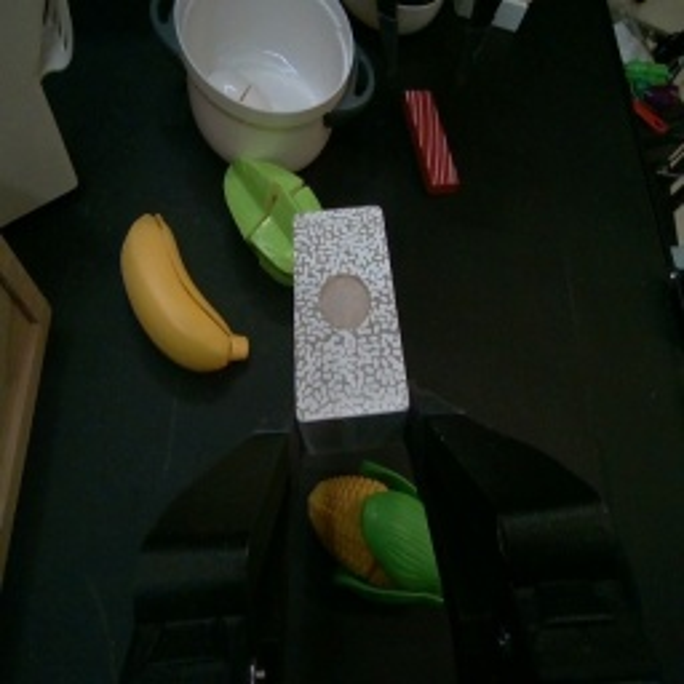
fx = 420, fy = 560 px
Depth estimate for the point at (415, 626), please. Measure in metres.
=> Maybe 0.220 metres.
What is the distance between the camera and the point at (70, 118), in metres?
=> About 0.270 metres.
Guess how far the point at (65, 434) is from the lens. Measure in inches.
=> I'd say 8.4 inches.
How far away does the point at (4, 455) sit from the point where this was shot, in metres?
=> Close to 0.194 metres.
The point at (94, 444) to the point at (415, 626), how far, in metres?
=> Around 0.182 metres, point to point.
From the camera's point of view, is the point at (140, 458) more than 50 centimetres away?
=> No.
